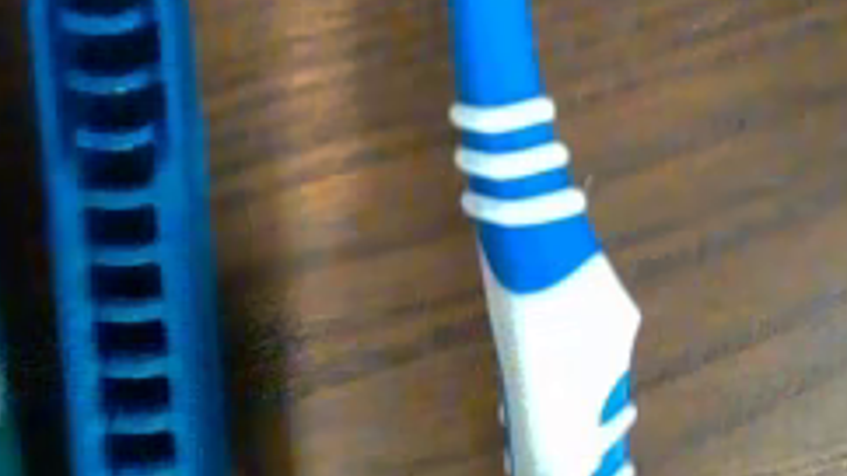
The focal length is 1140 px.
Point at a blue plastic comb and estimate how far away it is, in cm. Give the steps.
Location: (110, 19)
Opposite edges: (67, 386), (217, 372)
Apparent span = sqrt((217 - 67)**2 + (386 - 372)**2) = 151 px
Real span ~ 1.1 cm
Depth = focal length * real span / apparent span = 1140 * 1.1 / 151 = 8.3 cm
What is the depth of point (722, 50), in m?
0.10
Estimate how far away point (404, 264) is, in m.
0.10
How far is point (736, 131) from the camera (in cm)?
10.2
